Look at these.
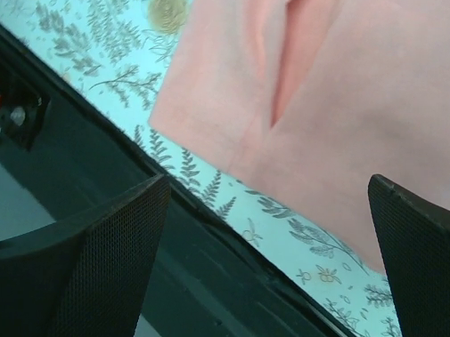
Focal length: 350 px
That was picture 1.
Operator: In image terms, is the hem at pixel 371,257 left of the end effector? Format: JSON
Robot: {"estimate": false}
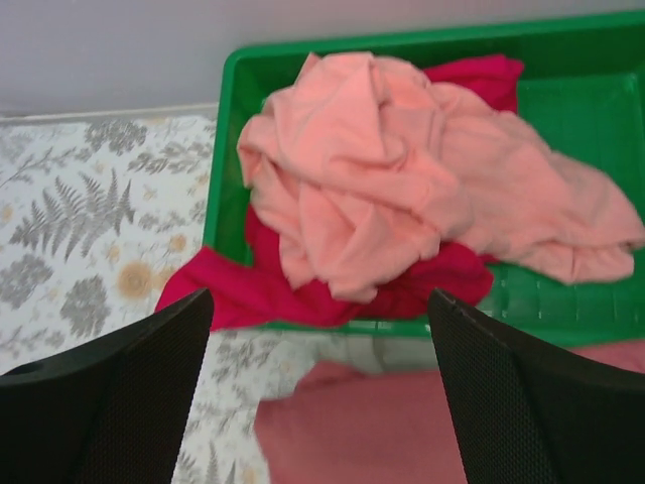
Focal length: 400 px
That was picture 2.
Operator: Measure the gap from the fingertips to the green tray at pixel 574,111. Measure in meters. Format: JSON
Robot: {"estimate_m": 0.329}
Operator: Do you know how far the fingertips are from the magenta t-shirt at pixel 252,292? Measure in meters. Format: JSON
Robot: {"estimate_m": 0.148}
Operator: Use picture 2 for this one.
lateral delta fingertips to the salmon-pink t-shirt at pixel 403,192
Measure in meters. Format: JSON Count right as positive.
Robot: {"right_m": 0.053}
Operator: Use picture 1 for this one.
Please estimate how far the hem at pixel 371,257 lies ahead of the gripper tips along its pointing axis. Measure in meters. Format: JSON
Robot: {"estimate_m": 0.005}
